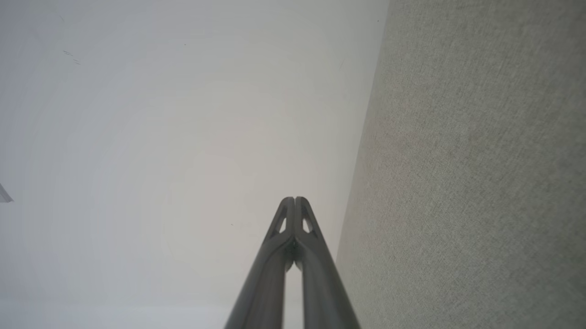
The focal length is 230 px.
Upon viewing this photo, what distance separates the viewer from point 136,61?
448mm

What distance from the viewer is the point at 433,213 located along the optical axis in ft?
0.61

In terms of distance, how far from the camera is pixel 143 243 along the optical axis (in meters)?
0.65

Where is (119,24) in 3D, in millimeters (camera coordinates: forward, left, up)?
(415, 328, 266)

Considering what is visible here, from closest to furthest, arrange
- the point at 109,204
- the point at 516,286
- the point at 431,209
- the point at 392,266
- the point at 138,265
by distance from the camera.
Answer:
the point at 516,286, the point at 431,209, the point at 392,266, the point at 109,204, the point at 138,265

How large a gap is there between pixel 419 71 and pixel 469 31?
6.0 centimetres

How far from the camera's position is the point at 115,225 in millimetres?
613

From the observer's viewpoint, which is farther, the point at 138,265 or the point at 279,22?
the point at 138,265

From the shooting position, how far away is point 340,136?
579 millimetres

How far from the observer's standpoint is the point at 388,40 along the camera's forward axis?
0.948ft

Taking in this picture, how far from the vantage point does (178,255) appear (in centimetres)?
68.9

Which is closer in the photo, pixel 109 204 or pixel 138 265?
pixel 109 204

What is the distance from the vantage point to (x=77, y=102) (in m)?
0.46

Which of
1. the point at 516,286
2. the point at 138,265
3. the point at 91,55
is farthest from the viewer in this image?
the point at 138,265

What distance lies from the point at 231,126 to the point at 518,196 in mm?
498

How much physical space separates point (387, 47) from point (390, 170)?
0.537 feet

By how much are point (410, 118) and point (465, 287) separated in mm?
149

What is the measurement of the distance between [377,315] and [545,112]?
29.8 cm

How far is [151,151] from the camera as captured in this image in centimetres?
53.7

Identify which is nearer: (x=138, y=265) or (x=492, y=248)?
(x=492, y=248)

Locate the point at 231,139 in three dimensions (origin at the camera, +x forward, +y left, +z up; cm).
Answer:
(54.1, 14.5, 5.8)

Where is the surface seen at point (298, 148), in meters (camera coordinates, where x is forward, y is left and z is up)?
(0.569, -0.017, 0.038)

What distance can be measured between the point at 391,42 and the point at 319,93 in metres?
0.25
